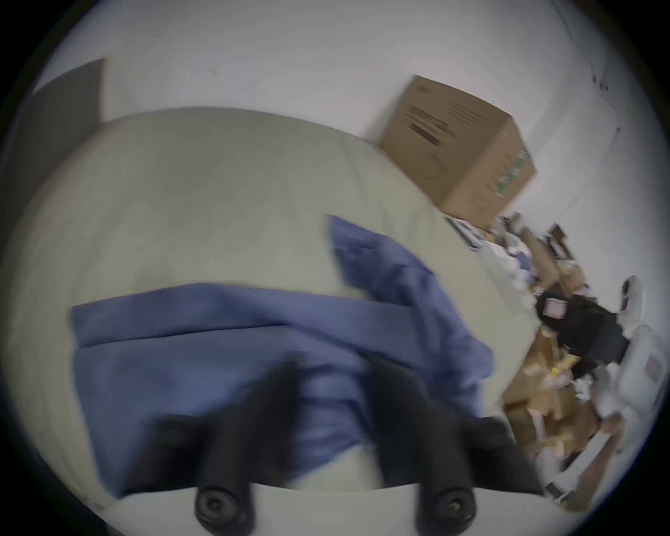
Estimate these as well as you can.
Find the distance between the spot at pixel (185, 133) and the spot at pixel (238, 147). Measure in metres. They're about 0.202 m apart.
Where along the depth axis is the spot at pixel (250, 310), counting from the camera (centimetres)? The depth is 17.4 cm.
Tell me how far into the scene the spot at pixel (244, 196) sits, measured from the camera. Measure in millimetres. Somewhere near 302 mm.
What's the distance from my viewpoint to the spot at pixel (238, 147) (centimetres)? 39.5 cm from the camera.
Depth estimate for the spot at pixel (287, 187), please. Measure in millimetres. The depth is 362 mm.
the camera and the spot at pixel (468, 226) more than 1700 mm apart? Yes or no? no
